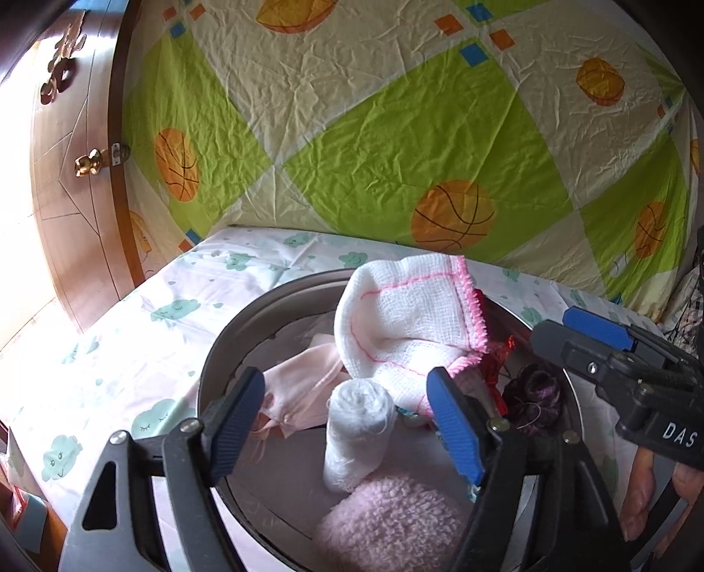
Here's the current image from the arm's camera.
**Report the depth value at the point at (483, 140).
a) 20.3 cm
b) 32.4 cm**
b) 32.4 cm

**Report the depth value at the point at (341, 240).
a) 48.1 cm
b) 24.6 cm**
a) 48.1 cm

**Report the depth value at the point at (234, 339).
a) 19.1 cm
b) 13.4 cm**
a) 19.1 cm

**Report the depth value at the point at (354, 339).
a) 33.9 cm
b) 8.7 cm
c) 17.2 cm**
c) 17.2 cm

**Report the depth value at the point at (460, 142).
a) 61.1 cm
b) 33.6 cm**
b) 33.6 cm

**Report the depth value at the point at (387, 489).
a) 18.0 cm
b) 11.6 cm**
b) 11.6 cm

